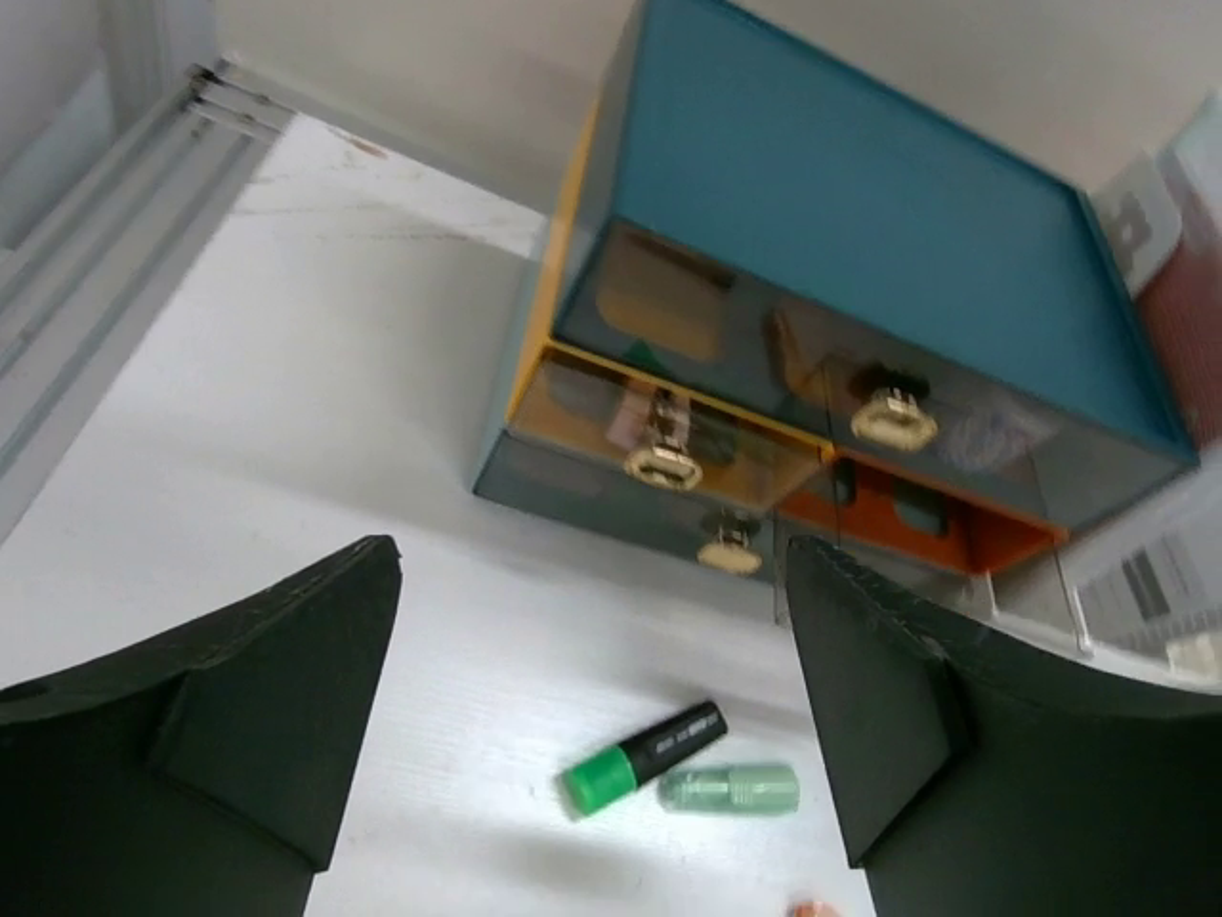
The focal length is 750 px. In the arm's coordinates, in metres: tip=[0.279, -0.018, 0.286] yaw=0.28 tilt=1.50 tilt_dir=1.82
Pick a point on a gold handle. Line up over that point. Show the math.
Gold handle: at (892, 421)
Going straight down, the gripper lands at: (384, 803)
Error right in the image: about 0.184 m
Error up in the image: about 0.147 m
Image right, in the arm's axes = (cos(yaw), sin(yaw)) = (cos(0.28), sin(0.28)) = (0.961, 0.276)
Image up, in the arm's axes = (-sin(yaw), cos(yaw)) = (-0.276, 0.961)
Move = error right * image right + error up * image up = 0.184 * (0.961, 0.276) + 0.147 * (-0.276, 0.961) = (0.136, 0.192) m
Target = tip + move = (0.279, -0.018) + (0.136, 0.192) = (0.415, 0.174) m
Distance to move = sqrt(0.136^2 + 0.192^2) = 0.235 m
Already lined up (within 0.02 m)? 0.235 >= 0.02, so no
